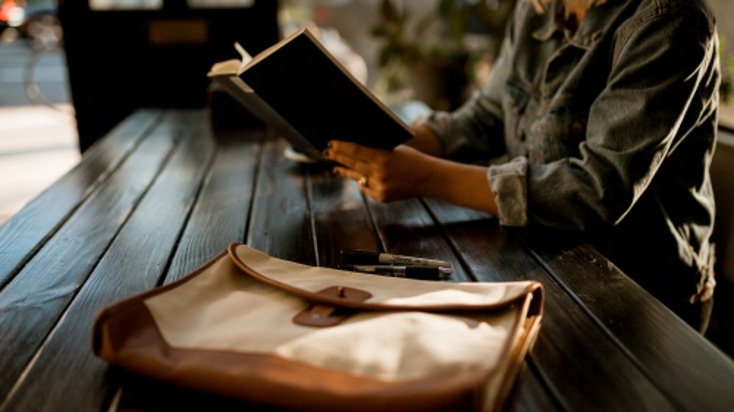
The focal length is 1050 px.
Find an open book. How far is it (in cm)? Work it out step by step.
Position in the image: (309, 97)
Edges: (216, 63), (410, 138)
Size in pixels = √((410 − 216)² + (138 − 63)²) = 208 px
Real size ≈ 23.9 cm
Depth = focal length × real size ÷ size in pixels = 1050 × 23.9 ÷ 208 = 120.6 cm
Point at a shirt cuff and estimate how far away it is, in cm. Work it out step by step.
Position in the image: (510, 191)
Edges: (508, 163), (513, 225)
Size in pixels = √((513 − 508)² + (225 − 163)²) = 62 px
Real size ≈ 7.1 cm
Depth = focal length × real size ÷ size in pixels = 1050 × 7.1 ÷ 62 = 120.2 cm
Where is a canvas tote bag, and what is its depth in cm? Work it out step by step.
Position in the image: (326, 336)
Edges: (97, 327), (529, 345)
Size in pixels = √((529 − 97)² + (345 − 327)²) = 432 px
Real size ≈ 35.8 cm
Depth = focal length × real size ÷ size in pixels = 1050 × 35.8 ÷ 432 = 87.0 cm
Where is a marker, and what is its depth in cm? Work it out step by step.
Position in the image: (388, 260)
Edges: (342, 255), (449, 264)
Size in pixels = √((449 − 342)² + (264 − 255)²) = 107 px
Real size ≈ 11.3 cm
Depth = focal length × real size ÷ size in pixels = 1050 × 11.3 ÷ 107 = 110.9 cm
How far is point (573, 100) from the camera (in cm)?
126.1
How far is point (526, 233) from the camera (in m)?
1.20
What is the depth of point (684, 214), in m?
1.26
